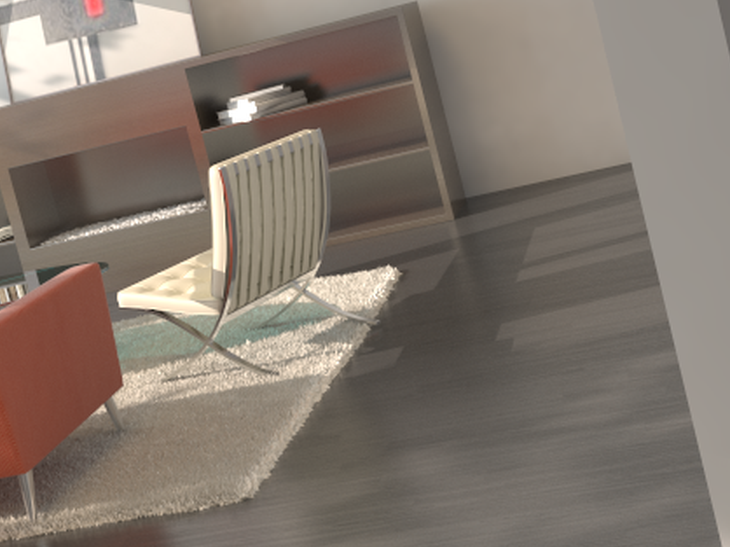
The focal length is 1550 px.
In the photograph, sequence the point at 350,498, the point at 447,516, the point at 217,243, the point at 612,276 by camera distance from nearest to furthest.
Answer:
the point at 447,516 < the point at 350,498 < the point at 217,243 < the point at 612,276

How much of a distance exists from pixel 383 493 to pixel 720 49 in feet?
5.64

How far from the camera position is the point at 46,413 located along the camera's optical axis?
15.5 ft

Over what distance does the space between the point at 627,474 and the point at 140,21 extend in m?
5.51

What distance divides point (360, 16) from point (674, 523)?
514cm

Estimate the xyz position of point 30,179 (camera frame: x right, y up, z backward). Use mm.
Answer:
(-1901, 533, -8676)

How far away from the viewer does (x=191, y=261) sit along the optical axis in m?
6.29

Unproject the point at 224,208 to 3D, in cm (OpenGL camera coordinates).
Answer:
(-51, 23, -556)

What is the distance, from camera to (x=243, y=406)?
17.3 feet

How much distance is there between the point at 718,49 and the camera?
2.97 m

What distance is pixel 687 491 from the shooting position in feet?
12.2

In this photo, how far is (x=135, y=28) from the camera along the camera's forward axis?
8.73m

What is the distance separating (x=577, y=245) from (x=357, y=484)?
2.77 meters

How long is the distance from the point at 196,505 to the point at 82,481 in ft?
1.85

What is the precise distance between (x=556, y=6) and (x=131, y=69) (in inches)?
95.0

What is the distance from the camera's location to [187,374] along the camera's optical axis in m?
5.98

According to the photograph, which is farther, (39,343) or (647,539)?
(39,343)

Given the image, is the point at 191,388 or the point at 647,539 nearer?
the point at 647,539

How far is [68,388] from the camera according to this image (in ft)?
16.2

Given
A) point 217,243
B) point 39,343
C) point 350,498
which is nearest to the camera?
point 350,498

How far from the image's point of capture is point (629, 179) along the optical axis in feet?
27.0

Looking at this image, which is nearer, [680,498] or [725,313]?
[725,313]

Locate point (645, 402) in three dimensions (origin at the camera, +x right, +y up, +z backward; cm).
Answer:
(78, -36, -445)
